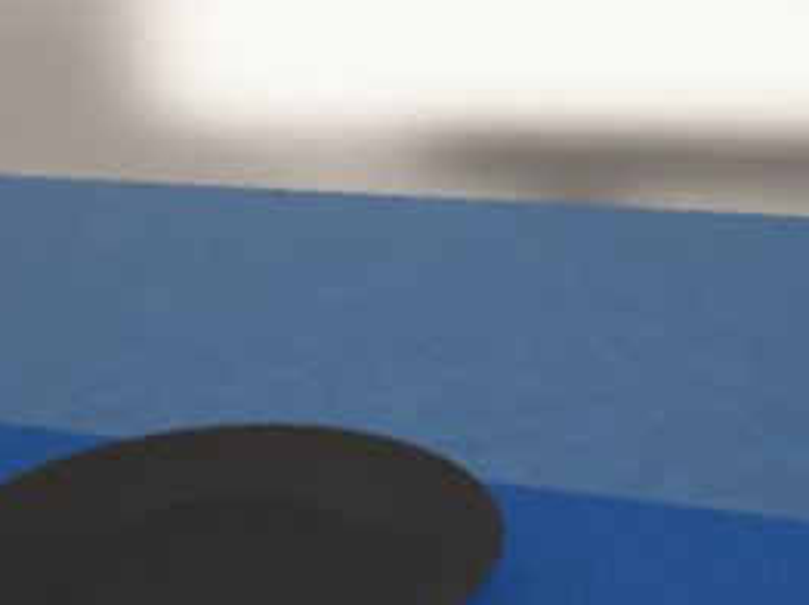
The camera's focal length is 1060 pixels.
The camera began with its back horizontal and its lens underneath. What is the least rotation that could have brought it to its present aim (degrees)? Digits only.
75
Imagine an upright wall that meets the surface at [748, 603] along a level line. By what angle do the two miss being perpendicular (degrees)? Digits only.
0
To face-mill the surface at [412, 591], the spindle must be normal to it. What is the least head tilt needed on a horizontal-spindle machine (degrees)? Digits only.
72
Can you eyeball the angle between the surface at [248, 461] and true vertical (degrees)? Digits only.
70
